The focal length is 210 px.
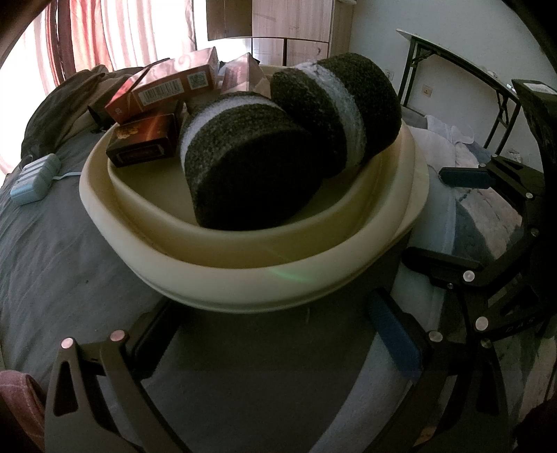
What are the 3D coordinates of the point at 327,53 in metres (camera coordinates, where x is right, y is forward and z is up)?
(0.392, 1.138, 1.291)

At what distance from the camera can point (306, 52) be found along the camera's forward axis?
1205 mm

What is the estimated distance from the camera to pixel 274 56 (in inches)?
52.68

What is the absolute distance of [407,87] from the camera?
1.23 m

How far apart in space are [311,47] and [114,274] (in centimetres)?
177.9

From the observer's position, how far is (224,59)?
61.76 inches

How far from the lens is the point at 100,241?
138 mm

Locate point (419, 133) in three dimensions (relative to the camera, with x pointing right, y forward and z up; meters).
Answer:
(0.179, 0.197, 0.116)

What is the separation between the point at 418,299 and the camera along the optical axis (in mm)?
94

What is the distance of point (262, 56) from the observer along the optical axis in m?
1.39

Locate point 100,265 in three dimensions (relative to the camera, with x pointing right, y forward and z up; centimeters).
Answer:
(-13.8, 12.5, -2.9)

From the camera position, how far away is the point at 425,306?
0.09 meters

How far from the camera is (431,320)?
8.2cm
